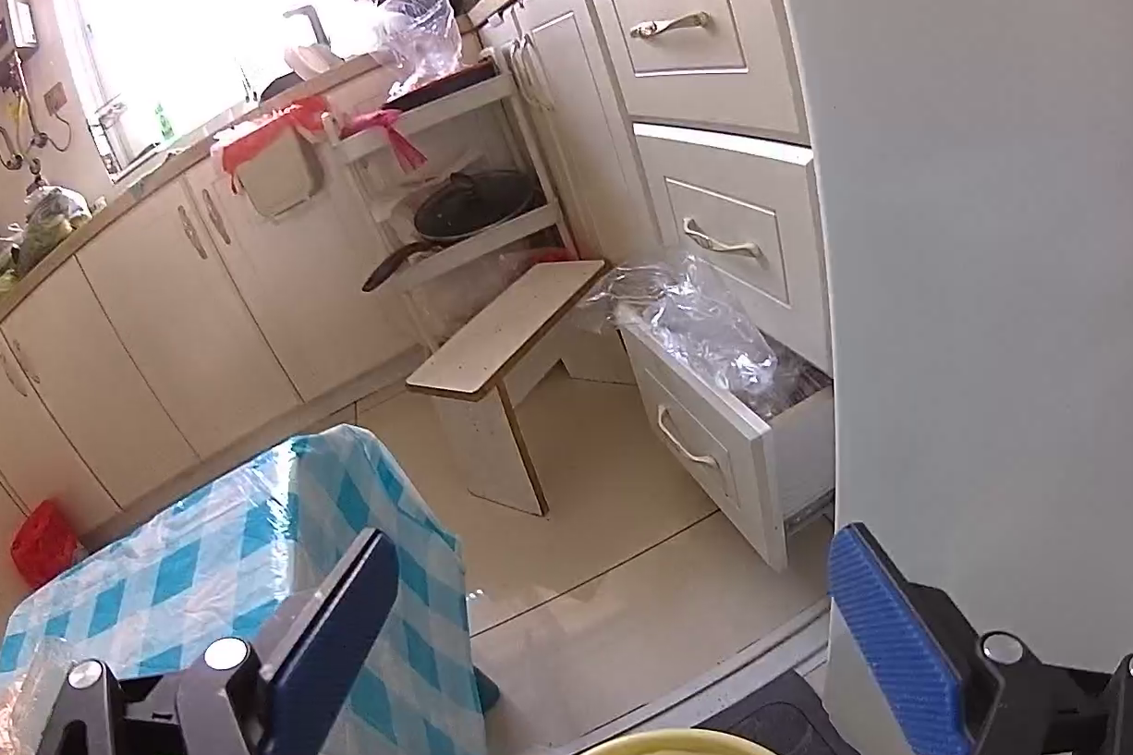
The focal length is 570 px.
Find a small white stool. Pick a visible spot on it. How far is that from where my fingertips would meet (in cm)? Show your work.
Where the fingertips would meet: at (618, 538), depth ≈ 12.9 cm
Small white stool: at (467, 372), depth ≈ 80.4 cm
Ahead = object depth - fingertip depth = 80.4 - 12.9 = 67.5 cm
Right of the fingertips ≈ -21.3 cm
Down from the fingertips ≈ -4.9 cm
Distance = √(ahead² + right² + down²) = √(67.5² + (-21.3)² + (-4.9)²) = 71.0 cm
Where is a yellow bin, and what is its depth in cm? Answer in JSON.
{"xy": [708, 752], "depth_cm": 33.3}
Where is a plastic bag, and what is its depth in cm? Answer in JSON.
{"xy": [416, 34], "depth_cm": 79.9}
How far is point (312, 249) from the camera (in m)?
1.14
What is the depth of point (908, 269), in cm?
16.6
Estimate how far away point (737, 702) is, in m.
0.57
